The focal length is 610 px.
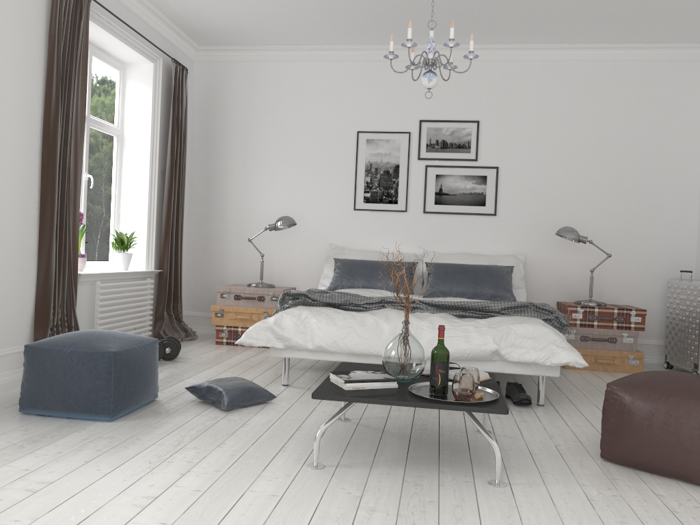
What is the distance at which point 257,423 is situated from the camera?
125 inches

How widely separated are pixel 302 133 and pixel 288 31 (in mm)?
1013

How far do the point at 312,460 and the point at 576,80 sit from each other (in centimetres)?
482

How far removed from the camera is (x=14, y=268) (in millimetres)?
3888

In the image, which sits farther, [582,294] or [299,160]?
[299,160]

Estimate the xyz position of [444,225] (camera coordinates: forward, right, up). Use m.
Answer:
(6.11, 0.95, 0.37)

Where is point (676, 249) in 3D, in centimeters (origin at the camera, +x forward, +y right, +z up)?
(579, 312, 13)

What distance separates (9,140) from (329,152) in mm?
3162

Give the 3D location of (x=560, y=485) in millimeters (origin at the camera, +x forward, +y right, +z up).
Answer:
(2496, 868, -916)

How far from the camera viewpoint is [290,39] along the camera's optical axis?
607 centimetres

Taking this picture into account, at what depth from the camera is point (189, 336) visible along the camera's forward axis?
592 centimetres

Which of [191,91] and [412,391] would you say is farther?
[191,91]

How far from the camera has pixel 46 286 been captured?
4.11 meters

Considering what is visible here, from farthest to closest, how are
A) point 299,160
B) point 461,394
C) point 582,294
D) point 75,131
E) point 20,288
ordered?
1. point 299,160
2. point 582,294
3. point 75,131
4. point 20,288
5. point 461,394

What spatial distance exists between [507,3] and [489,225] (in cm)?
205

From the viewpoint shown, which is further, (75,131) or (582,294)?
(582,294)

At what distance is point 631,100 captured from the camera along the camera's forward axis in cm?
584

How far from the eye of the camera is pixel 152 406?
343 cm

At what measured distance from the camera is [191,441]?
2843mm

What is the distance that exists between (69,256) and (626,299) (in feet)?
16.2

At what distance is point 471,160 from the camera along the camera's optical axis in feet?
19.9

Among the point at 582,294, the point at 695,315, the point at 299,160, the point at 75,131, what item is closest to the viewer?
the point at 75,131

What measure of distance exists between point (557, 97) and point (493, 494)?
4.62 meters
